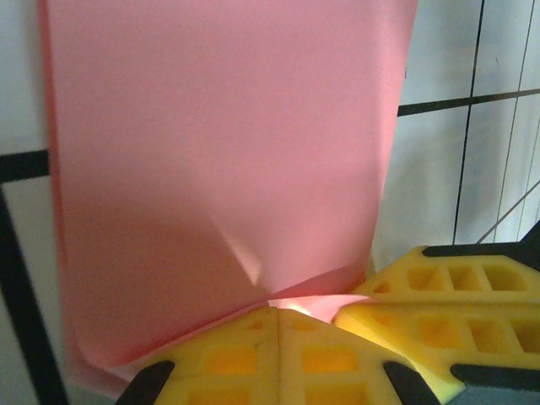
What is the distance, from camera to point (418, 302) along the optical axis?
0.103 metres

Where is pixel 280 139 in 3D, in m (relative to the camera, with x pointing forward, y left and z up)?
(0.084, -0.003, 0.016)

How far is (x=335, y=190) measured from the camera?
104 millimetres

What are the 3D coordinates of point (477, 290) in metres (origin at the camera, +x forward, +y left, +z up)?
(0.105, -0.067, -0.027)

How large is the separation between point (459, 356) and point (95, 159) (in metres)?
0.099

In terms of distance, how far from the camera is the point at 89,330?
0.061 m

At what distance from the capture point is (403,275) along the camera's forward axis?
4.53 inches

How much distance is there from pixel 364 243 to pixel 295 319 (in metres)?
0.050

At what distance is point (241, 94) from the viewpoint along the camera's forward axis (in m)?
0.074

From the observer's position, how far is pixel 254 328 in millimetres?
78

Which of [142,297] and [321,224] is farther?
[321,224]

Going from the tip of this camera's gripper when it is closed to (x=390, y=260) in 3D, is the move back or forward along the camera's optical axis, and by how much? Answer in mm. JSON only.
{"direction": "forward", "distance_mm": 49}

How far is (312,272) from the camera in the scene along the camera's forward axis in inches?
4.05

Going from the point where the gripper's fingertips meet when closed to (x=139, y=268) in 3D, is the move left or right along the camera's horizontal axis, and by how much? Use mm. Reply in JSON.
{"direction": "left", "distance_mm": 27}

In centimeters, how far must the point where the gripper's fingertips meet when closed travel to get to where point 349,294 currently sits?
3.3

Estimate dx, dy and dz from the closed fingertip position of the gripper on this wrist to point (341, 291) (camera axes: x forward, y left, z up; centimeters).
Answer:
(2.2, -2.4, 0.4)

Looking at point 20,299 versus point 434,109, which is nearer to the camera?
point 20,299

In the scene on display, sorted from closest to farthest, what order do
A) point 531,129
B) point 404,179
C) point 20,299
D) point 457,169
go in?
point 20,299, point 404,179, point 457,169, point 531,129

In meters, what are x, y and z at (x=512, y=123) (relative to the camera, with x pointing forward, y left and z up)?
(0.243, -0.180, 0.060)

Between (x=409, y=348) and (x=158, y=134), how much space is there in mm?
86

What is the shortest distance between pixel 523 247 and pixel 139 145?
126 millimetres

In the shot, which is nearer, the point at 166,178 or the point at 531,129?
the point at 166,178

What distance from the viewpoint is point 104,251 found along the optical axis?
0.197ft

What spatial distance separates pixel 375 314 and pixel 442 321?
19 mm

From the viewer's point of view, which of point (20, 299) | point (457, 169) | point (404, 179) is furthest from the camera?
point (457, 169)

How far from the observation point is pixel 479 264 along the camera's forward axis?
0.112 meters
